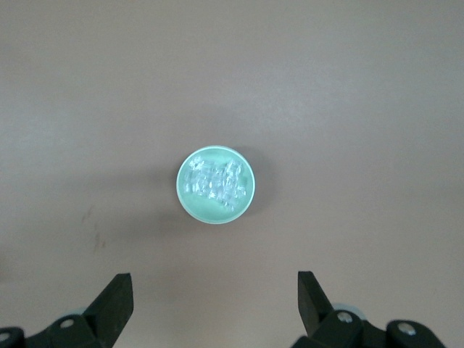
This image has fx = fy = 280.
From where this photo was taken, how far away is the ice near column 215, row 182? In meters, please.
0.510 m
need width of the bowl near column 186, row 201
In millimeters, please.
136 mm
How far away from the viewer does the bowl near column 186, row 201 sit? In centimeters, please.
49.8 cm
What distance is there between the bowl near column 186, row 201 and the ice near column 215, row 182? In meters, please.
0.062 m
